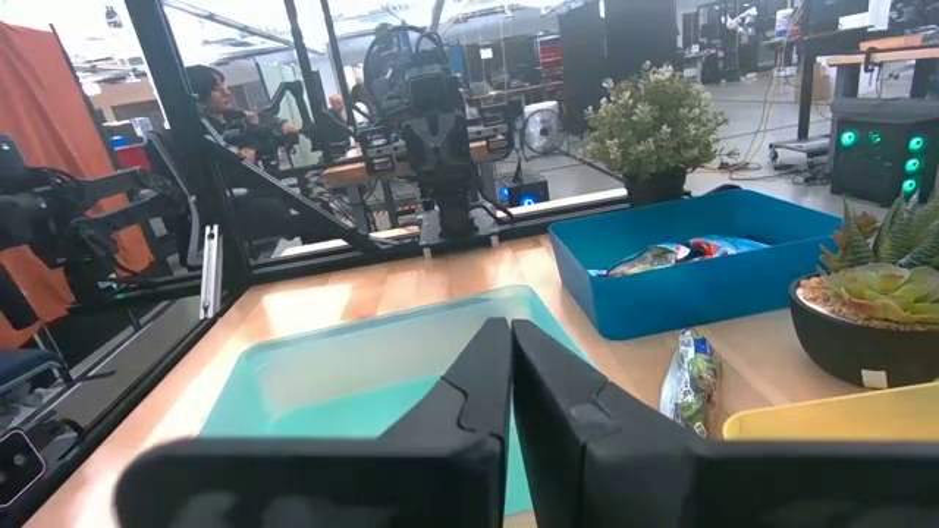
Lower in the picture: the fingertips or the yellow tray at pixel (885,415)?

The yellow tray at pixel (885,415).

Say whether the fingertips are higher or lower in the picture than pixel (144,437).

Higher.

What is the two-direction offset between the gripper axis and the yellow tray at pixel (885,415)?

Right: 0.199 m, then down: 0.100 m.

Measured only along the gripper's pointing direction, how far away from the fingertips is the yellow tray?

Approximately 0.101 m.

